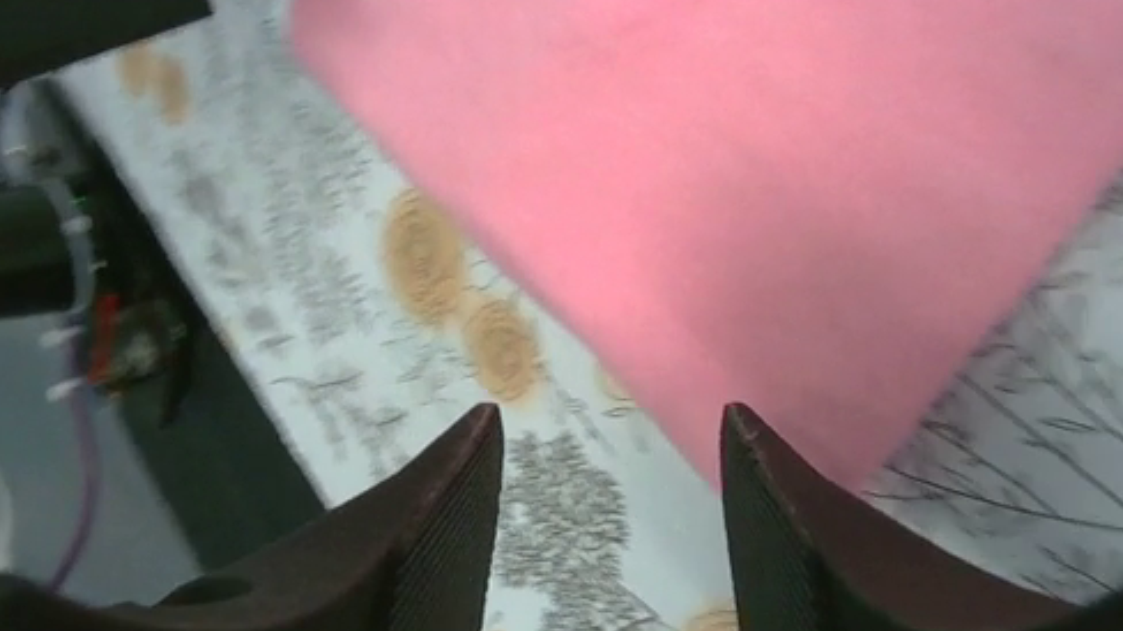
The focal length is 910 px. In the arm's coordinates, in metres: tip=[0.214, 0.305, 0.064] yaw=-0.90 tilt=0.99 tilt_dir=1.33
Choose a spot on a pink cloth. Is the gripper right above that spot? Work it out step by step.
Pink cloth: at (767, 44)
Where the gripper would land: (769, 376)
Error right in the image ≈ 0.000 m
Error up in the image ≈ 0.064 m
Image right, in the arm's axes = (cos(yaw), sin(yaw)) = (cos(-0.90), sin(-0.90)) = (0.622, -0.783)
Image up, in the arm's axes = (-sin(yaw), cos(yaw)) = (0.783, 0.622)
Move = error right × image right + error up × image up = 0.000 × (0.622, -0.783) + 0.064 × (0.783, 0.622) = (0.050, 0.040) m
Goal = tip + move = (0.214, 0.305) + (0.050, 0.040) = (0.264, 0.345) m
Length of the move = √(0.050² + 0.040²) = 0.064 m
Lined up (within 0.02 m)? 0.064 ≥ 0.02, so no
